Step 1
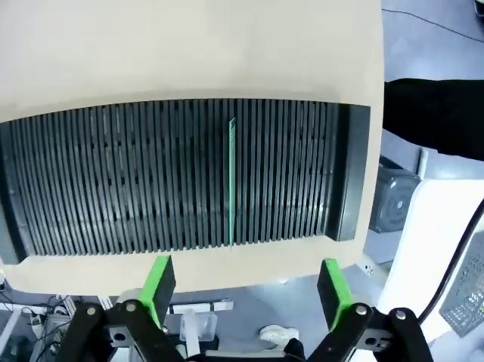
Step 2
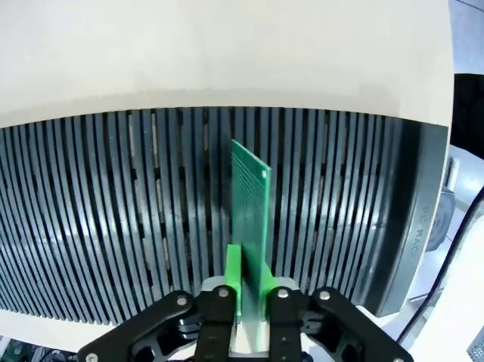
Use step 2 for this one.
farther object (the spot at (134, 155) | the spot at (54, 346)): the spot at (54, 346)
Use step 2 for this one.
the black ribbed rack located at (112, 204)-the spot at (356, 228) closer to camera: the black ribbed rack located at (112, 204)
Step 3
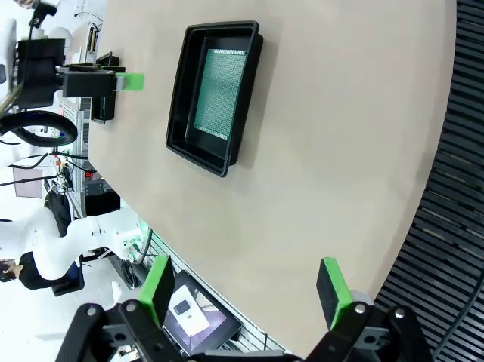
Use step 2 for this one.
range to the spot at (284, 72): 17.7 cm
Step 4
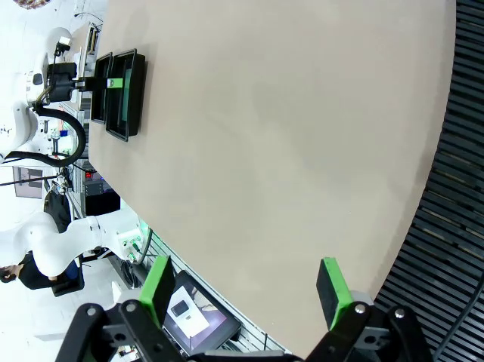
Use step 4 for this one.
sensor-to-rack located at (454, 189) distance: 16.6 cm
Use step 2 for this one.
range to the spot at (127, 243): 18.1 cm
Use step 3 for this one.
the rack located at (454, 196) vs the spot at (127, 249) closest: the rack located at (454, 196)
